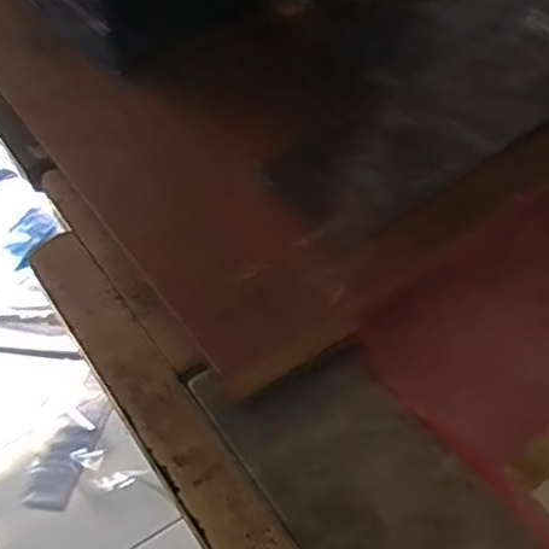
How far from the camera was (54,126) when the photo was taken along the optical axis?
59.4 centimetres

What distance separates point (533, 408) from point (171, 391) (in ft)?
0.659

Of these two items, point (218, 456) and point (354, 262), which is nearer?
point (218, 456)

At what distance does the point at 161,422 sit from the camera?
427mm

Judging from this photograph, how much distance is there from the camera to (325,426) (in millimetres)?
411

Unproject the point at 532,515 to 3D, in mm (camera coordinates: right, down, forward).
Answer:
(128, 120, 374)

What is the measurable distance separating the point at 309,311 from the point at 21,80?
0.354 meters

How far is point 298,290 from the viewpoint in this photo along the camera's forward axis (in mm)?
460

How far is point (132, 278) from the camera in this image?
1.640 ft

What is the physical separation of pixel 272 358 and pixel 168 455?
0.249 feet

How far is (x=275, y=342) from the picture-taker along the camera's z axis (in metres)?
0.442

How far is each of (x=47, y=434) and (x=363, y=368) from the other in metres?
1.149

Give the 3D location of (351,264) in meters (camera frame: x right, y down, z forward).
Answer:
(0.048, -0.006, 0.472)

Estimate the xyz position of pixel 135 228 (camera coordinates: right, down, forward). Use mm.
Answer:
(-99, -33, 557)

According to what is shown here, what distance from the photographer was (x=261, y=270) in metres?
0.476

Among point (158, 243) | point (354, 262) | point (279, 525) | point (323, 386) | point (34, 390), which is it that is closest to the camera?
point (279, 525)

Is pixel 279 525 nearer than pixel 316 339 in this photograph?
Yes

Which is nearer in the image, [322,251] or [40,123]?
[322,251]

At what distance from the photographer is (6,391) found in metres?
1.577

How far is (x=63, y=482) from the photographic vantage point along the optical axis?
55.28 inches

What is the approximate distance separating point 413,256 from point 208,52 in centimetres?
31.1

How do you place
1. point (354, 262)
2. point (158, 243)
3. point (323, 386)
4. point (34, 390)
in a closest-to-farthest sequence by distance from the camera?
point (323, 386)
point (354, 262)
point (158, 243)
point (34, 390)

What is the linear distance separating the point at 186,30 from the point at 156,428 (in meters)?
0.377
